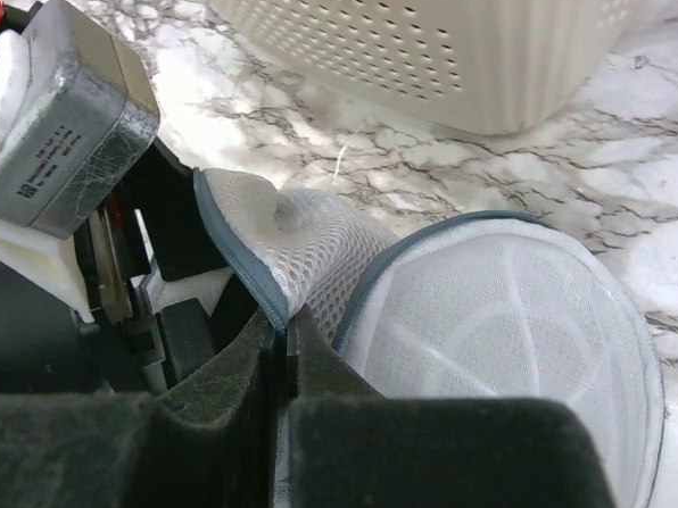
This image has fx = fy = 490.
1. How far is the point at x=22, y=241 from me, looking through this camera in centimeters? Roughly is fine. Leave out the unit.
11
2. I want to know how far the point at x=330, y=298 is from the camera. Report lengths in centimeters. Roughly is fine. Leave out the unit.
16
3. From where the camera stands, is the point at x=380, y=69 or the point at x=322, y=89 closer?
point at x=380, y=69
4. Figure out whether the point at x=328, y=306 or the point at x=594, y=1 is nearer the camera.
point at x=328, y=306
5. Camera-to-point at x=18, y=286 range in centimeters? Roughly is fine. Leave out the unit.
15
